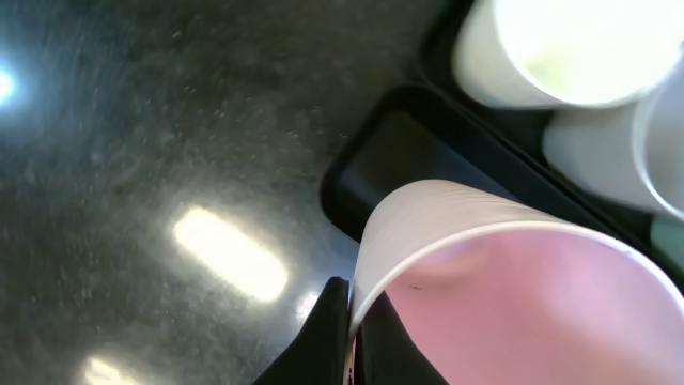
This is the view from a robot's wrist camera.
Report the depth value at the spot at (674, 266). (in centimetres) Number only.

22.1

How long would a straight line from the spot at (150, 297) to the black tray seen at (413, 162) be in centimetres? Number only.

18.9

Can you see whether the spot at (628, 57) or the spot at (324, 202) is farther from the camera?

spot at (324, 202)

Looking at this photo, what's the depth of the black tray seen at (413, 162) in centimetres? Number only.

22.3

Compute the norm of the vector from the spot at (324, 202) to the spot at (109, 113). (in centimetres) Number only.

14.4

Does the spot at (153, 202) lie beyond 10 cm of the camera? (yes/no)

yes

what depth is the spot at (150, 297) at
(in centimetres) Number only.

22.0

